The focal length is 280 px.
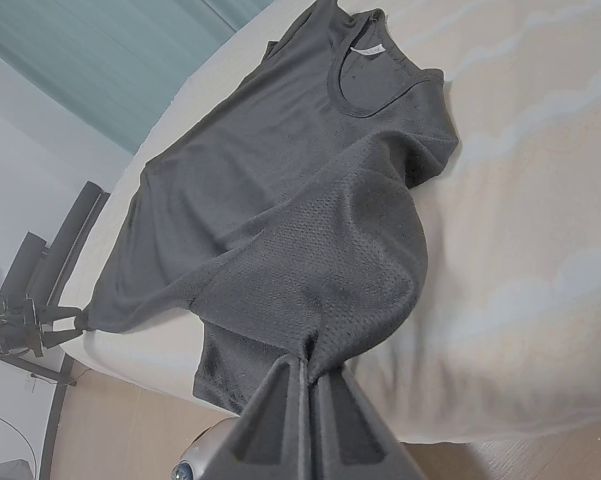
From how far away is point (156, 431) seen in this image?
0.958 m

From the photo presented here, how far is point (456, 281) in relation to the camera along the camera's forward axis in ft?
0.362

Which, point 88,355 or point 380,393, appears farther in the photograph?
point 88,355

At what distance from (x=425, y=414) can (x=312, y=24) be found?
42.5 cm

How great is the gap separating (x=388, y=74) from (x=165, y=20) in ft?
6.279

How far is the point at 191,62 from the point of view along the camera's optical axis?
63.71 inches

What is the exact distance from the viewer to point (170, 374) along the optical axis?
246 mm

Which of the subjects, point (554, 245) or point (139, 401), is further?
point (139, 401)

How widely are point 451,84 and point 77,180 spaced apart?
2.802m

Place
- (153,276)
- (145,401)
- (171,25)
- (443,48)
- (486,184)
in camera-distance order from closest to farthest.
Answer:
(486,184) < (443,48) < (153,276) < (145,401) < (171,25)

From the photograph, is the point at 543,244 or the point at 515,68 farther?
the point at 515,68

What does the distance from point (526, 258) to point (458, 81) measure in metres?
0.126

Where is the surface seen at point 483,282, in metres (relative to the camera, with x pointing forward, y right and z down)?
(0.103, 0.074, 0.018)

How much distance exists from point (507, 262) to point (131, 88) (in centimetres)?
249.0

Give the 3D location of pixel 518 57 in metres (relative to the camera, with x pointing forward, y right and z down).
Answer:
(0.124, 0.135, -0.108)

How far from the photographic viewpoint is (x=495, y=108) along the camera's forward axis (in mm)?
126

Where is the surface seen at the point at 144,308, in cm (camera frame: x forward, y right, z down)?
(27.7, -16.5, 7.5)

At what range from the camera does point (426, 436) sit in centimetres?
12.7

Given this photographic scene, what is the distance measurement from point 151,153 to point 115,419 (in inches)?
53.39

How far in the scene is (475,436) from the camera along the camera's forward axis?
0.366 feet

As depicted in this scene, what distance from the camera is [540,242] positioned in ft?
0.299

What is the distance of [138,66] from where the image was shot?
163.2 cm

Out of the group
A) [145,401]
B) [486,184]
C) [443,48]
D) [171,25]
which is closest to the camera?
[486,184]
